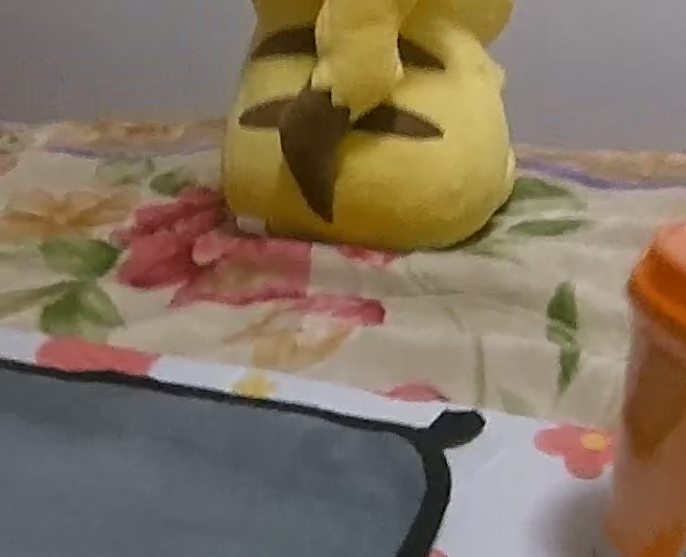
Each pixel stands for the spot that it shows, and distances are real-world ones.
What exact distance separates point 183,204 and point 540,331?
364 mm

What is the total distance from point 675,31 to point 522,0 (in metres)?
0.311

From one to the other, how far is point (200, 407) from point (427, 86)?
0.329 metres

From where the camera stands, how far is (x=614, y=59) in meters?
1.451

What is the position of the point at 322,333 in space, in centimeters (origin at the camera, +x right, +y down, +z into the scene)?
(-1.3, 3.5, 49.3)

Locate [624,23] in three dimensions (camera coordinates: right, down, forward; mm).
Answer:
(556, -521, 1418)

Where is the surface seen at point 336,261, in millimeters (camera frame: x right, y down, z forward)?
(-5, -13, 574)

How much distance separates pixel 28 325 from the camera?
19.86 inches

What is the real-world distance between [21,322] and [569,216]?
18.46 inches

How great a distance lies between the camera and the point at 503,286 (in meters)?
0.551

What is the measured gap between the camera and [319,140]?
1.808 ft

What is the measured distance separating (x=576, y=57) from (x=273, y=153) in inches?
42.94

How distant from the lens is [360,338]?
0.487 meters

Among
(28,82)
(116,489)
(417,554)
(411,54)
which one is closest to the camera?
(417,554)

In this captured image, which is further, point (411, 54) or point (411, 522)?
point (411, 54)

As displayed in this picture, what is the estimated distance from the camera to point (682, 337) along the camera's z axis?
0.745 feet

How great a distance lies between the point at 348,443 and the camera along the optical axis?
0.342 metres

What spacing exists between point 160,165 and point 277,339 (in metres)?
0.397

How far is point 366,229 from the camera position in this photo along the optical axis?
1.925 feet

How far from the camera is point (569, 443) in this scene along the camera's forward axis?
0.363 metres

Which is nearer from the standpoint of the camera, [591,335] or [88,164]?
[591,335]

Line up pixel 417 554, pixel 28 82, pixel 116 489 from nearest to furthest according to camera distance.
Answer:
pixel 417 554, pixel 116 489, pixel 28 82

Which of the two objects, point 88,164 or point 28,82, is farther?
point 28,82
